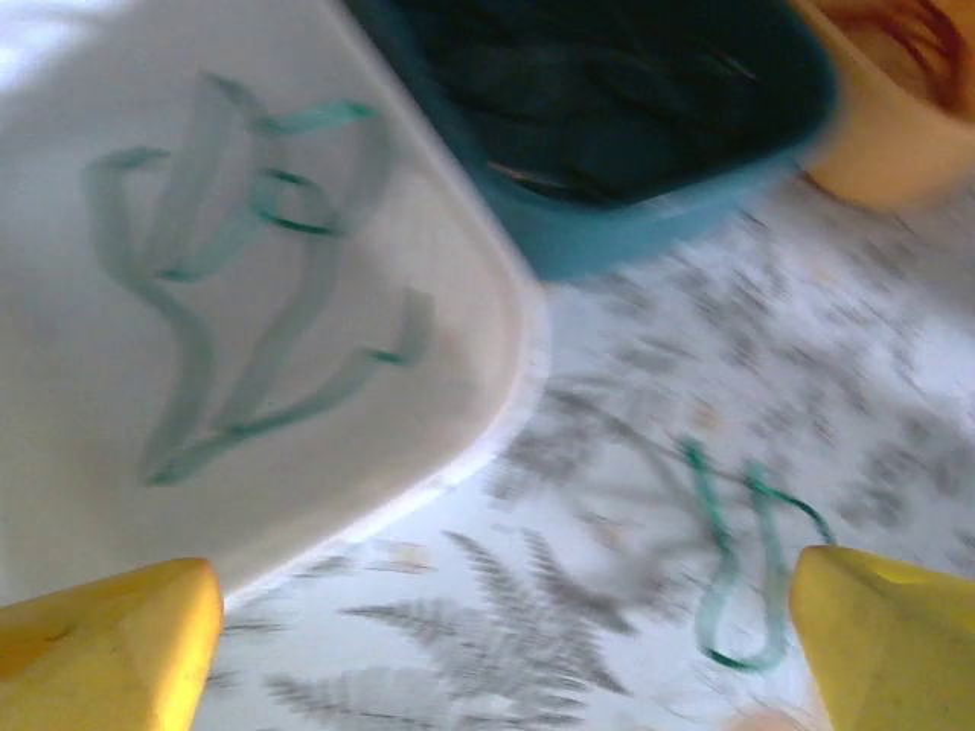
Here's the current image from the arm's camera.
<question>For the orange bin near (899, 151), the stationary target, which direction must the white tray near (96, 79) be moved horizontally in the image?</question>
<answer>right</answer>
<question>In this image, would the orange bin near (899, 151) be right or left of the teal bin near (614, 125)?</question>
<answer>right</answer>
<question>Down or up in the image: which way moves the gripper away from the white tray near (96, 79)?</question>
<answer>down</answer>
